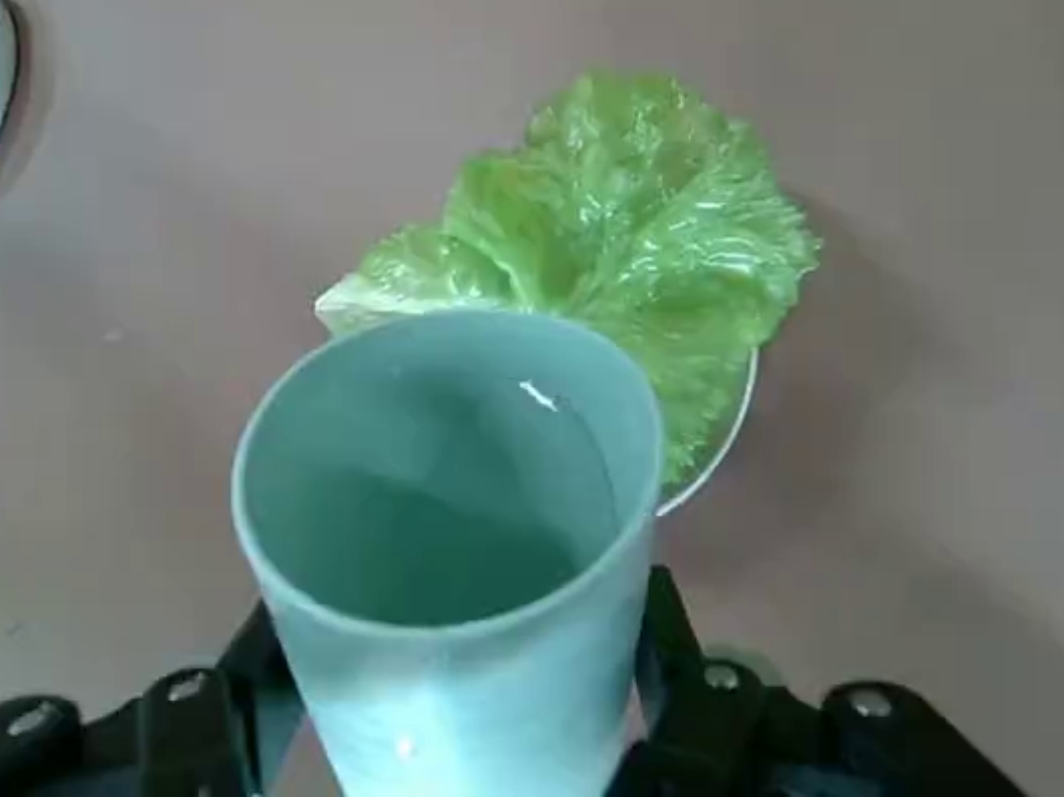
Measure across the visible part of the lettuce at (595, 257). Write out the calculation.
Actual size ≈ 10.4 cm
Opposite edges: (454, 181), (760, 346)
Apparent size = √((760 - 454)² + (346 - 181)²) = 348 px
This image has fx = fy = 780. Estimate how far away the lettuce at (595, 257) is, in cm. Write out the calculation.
Depth = focal length × actual size / apparent size = 780 × 10.4 / 348 = 23.3 cm
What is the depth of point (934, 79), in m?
0.258
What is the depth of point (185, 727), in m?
0.097
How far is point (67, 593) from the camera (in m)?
0.421
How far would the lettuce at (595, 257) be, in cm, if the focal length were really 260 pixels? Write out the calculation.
Depth = focal length × actual size / apparent size = 260 × 10.4 / 348 = 7.8 cm
